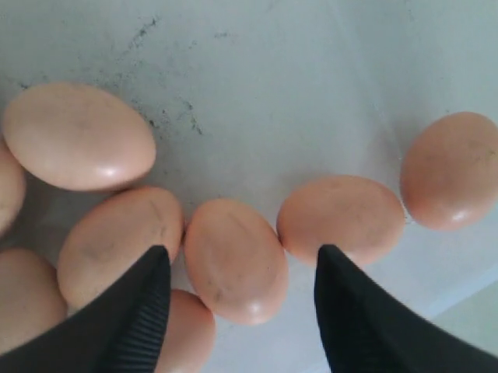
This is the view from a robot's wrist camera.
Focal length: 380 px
> Is the brown egg left or right of the gripper, and by how much? Report lengths in mm. Positive means left.
5
> Based on the hand-eye camera, up or down to aim at the brown egg?
down
